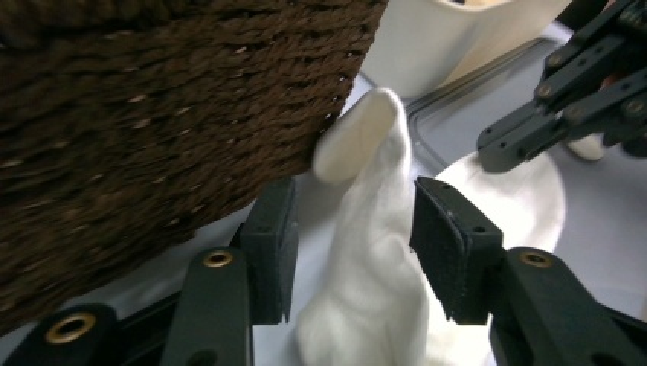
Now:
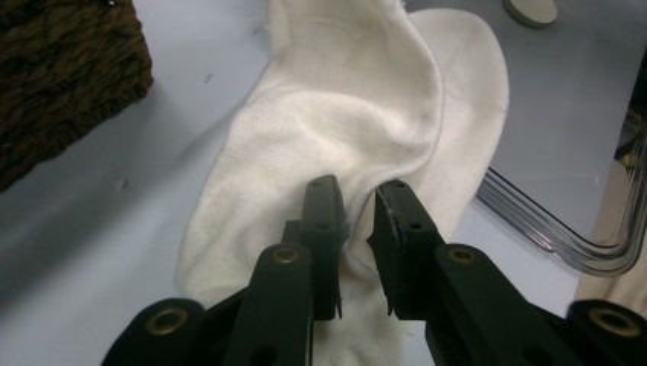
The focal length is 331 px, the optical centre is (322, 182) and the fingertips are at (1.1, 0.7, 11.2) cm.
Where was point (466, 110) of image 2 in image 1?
[531, 220]
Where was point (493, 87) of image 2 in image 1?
[553, 206]
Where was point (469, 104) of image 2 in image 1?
[533, 216]
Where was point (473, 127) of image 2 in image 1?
[536, 231]
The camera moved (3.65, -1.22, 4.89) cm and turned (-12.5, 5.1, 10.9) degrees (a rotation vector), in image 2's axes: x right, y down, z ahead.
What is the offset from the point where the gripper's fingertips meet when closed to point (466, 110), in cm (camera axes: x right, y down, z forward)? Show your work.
Same point in image 1: (531, 220)
Lens distortion: small, but there's too little parallax to triangulate reliably
Depth ~ 12.0 cm
Right of the camera = (x - centre x) * depth / focal length = (466 - 322) * 12.0 / 331 = 5.2 cm
Down from the camera = (y - centre y) * depth / focal length = (110 - 182) * 12.0 / 331 = -2.6 cm
From the fingertips = (right, down, depth) - fingertips = (5.2, -2.6, 12.0) - (1.1, 0.7, 11.2) = (4.1, -3.3, 0.8) cm
Is that point where the fingertips would close? no
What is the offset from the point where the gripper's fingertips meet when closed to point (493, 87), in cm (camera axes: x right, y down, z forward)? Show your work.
Same point in image 1: (553, 206)
Lens distortion: small, but there's too little parallax to triangulate reliably
Depth ~ 12.6 cm
Right of the camera = (x - centre x) * depth / focal length = (493 - 322) * 12.6 / 331 = 6.5 cm
Down from the camera = (y - centre y) * depth / focal length = (87 - 182) * 12.6 / 331 = -3.6 cm
From the fingertips = (right, down, depth) - fingertips = (6.5, -3.6, 12.6) - (1.1, 0.7, 11.2) = (5.4, -4.3, 1.4) cm
Is that point where the fingertips would close? no
